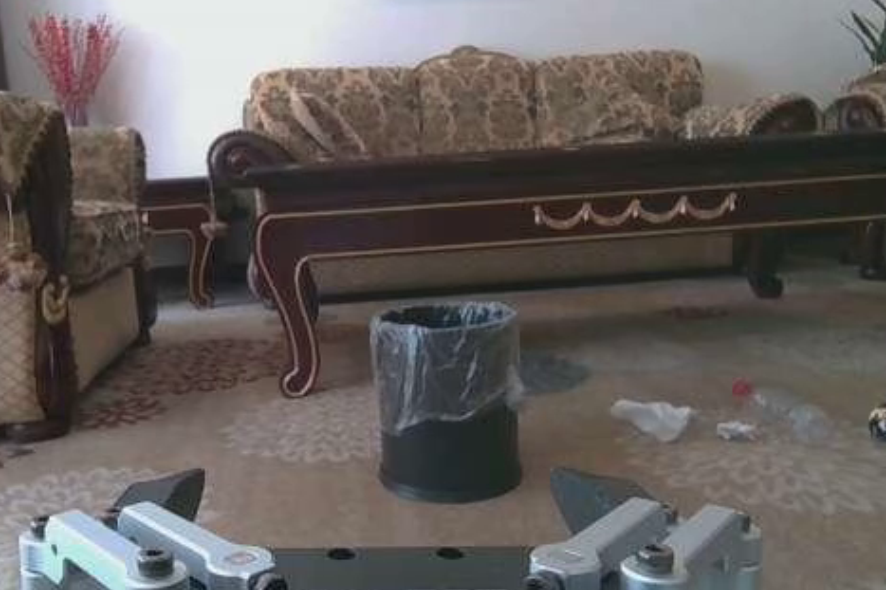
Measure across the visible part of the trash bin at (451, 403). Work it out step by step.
Real span: about 20.7 cm
Edge pixels: (379, 408), (521, 399)
Span in pixels = sqrt((521 - 379)^2 + (408 - 399)^2) = 142 px
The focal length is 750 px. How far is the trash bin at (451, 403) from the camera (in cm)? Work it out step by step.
Distance = focal length * real span / span in pixels = 750 * 20.7 / 142 = 109.3 cm
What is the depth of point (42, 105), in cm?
131.6
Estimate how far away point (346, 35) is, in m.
3.531
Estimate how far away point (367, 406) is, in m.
1.571
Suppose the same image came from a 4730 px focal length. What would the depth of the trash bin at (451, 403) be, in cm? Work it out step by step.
Distance = focal length * real span / span in pixels = 4730 * 20.7 / 142 = 689.5 cm
